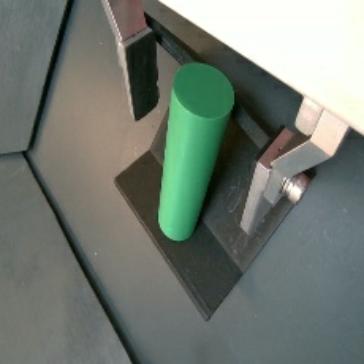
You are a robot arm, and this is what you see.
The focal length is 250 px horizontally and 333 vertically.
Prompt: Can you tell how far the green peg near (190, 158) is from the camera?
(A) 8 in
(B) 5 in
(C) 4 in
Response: (B) 5 in

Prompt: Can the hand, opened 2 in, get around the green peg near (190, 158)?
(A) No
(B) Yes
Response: (B) Yes

